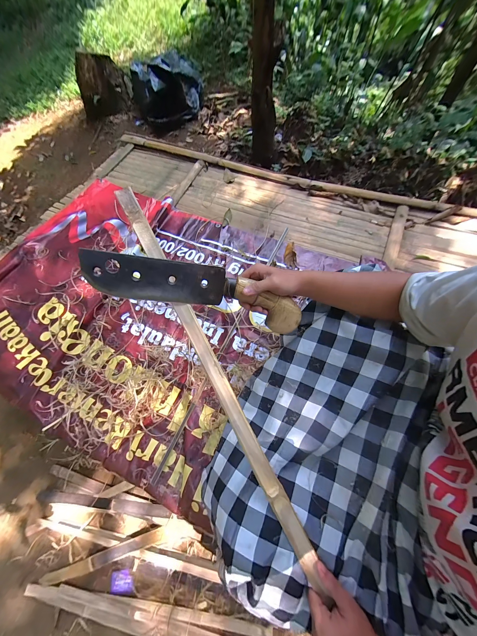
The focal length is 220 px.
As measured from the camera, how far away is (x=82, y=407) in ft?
2.060

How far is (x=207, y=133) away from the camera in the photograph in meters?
1.924

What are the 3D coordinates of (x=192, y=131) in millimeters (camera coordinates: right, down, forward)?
(-414, -1671, 1970)

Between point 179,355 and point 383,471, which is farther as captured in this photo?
point 179,355

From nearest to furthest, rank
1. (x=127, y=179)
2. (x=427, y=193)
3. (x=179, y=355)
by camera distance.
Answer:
(x=179, y=355) → (x=127, y=179) → (x=427, y=193)

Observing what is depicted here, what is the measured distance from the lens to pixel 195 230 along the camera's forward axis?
0.856 m

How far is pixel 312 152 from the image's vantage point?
1.478 meters

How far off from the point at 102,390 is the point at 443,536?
29.35 inches

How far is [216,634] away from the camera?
2.392 feet

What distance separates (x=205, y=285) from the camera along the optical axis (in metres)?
0.371

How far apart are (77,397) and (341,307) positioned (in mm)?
742

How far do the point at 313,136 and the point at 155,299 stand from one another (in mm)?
1834

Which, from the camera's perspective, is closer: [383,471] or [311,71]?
[383,471]

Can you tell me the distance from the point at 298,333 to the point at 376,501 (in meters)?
0.292

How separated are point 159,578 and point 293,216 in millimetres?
1424

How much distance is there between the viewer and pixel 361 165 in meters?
1.600

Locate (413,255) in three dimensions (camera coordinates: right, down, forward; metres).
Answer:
(0.573, -0.204, 0.719)

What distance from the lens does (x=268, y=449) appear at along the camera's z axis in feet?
1.336

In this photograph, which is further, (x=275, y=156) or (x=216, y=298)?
(x=275, y=156)

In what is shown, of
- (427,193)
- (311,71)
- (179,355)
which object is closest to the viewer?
(179,355)

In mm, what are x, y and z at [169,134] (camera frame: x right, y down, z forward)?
(-639, -1705, 2044)

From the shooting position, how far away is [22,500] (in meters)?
0.912

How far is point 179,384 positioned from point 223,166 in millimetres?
959
